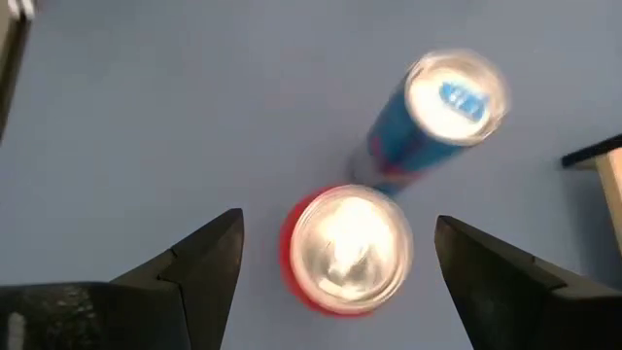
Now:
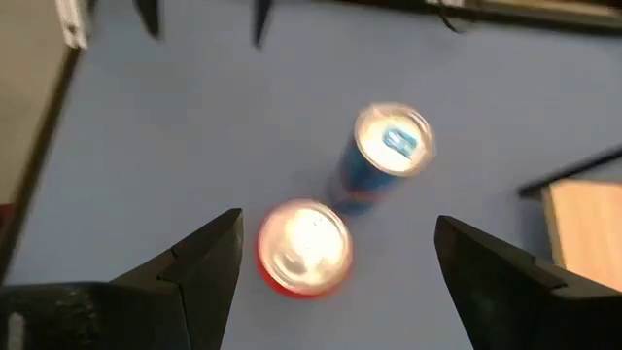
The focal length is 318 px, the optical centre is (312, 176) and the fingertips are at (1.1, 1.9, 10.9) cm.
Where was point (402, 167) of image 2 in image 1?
[465, 133]
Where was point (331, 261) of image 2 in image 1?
[382, 265]
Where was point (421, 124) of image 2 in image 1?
[492, 77]
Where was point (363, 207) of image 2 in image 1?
[397, 187]
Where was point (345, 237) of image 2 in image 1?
[401, 232]
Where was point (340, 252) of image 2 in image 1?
[393, 253]
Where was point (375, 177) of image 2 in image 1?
[425, 149]
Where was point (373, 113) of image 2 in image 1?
[428, 64]
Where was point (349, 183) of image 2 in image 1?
[383, 159]
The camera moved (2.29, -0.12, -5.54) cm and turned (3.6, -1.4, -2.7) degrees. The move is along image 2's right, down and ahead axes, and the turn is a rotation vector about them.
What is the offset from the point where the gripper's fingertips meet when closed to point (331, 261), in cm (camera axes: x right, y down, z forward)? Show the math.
Same point in image 1: (382, 265)
Lens distortion: small
Corrected for the turn = (382, 265) rotated by (-3.6, 1.4, 2.7) degrees = (387, 291)
Parallax in x = 387 − 331 = 56 px
Pixels from centre = 387 − 312 = 75 px
Depth = (focal length × move right − pixels from centre × move ahead) / parallax = (318 × 2.29 − 75 × (-5.54)) / 56 = (728.22 − (-415.5)) / 56 = 1143.72 / 56 = 20.4 cm
Right of the camera = (x − centre x) × depth / focal length = (331 − 312) × 20.4 / 318 = 1.2 cm
Down from the camera = (y − centre y) × depth / focal length = (261 − 176) × 20.4 / 318 = 5.5 cm
Offset = (right, down, depth) − fingertips = (1.2, 5.5, 20.4) − (1.1, 1.9, 10.9) = (0.1, 3.6, 9.5) cm
Between the fingers? no
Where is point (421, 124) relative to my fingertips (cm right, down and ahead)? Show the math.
Same point in image 1: (492, 77)
Lens distortion: small
Corrected for the turn = (492, 77) rotated by (-3.6, 1.4, 2.7) degrees = (503, 106)
Parallax in x = 503 − 421 = 82 px
Pixels from centre = 503 − 312 = 191 px
Depth = (focal length × move right − pixels from centre × move ahead) / parallax = (318 × 2.29 − 191 × (-5.54)) / 82 = (728.22 − (-1058.14)) / 82 = 1786.36 / 82 = 21.8 cm
Right of the camera = (x − centre x) × depth / focal length = (421 − 312) × 21.8 / 318 = 7.5 cm
Down from the camera = (y − centre y) × depth / focal length = (124 − 176) × 21.8 / 318 = -3.6 cm
Offset = (right, down, depth) − fingertips = (7.5, -3.6, 21.8) − (1.1, 1.9, 10.9) = (6.4, -5.5, 10.9) cm
Between the fingers? no
